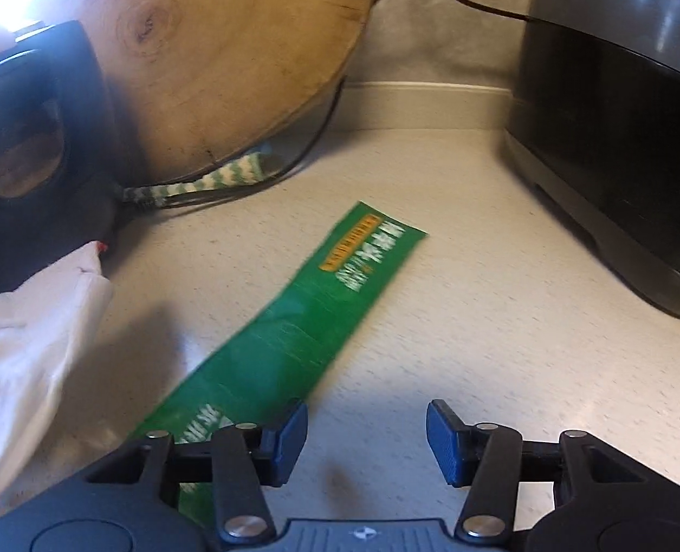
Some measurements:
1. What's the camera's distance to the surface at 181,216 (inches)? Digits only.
12.6
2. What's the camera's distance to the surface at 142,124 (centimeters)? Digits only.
30.7
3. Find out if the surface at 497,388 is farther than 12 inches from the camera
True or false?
false
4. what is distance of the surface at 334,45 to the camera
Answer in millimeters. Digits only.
282
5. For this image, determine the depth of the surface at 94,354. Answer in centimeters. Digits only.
21.0
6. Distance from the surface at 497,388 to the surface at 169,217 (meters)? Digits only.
0.282
